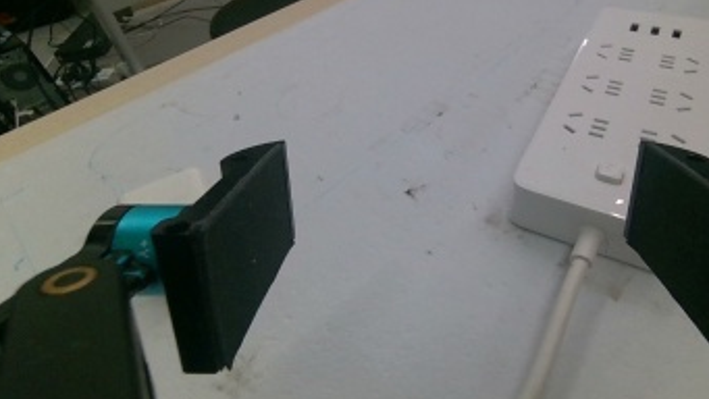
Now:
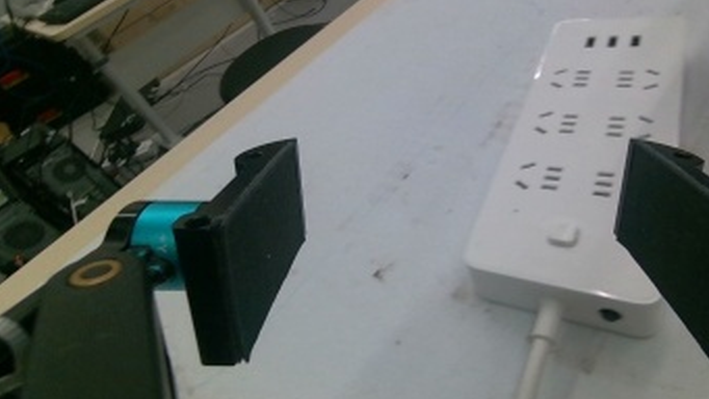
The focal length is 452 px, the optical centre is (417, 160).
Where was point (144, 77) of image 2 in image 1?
[120, 2]
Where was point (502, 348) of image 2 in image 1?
[534, 269]
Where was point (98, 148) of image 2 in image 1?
[52, 64]
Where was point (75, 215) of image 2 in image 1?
[17, 124]
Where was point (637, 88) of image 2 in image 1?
[678, 70]
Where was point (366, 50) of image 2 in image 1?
[400, 2]
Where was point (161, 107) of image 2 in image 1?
[130, 37]
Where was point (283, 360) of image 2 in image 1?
[308, 252]
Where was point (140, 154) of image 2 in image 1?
[99, 80]
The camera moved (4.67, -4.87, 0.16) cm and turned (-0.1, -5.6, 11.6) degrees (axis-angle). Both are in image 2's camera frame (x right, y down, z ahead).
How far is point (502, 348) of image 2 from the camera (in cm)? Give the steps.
Same point in image 1: (534, 269)
Lens distortion: small
With the camera's turn undone = (534, 269) rotated by (0.1, 5.6, -11.6) degrees = (603, 241)
Parallax in y = 241 - 348 = -107 px
Pixels from centre = 241 - 160 = 81 px
Depth = (focal length * move down - pixels from centre * move ahead) / parallax = (452 * (-4.87) - 81 * 0.16) / (-107) = (-2201.24 - 12.96) / (-107) = -2214.2 / (-107) = 20.7 cm
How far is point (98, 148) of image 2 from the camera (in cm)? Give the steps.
Same point in image 1: (52, 64)
Lens distortion: small
With the camera's turn undone = (52, 64) rotated by (0.1, 5.6, -11.6) degrees = (109, 136)
Parallax in y = 136 - 148 = -12 px
Pixels from centre = 136 - 160 = -24 px
Depth = (focal length * move down - pixels from centre * move ahead) / parallax = (452 * (-4.87) - (-24) * 0.16) / (-12) = (-2201.24 - (-3.84)) / (-12) = -2197.4 / (-12) = 183.1 cm
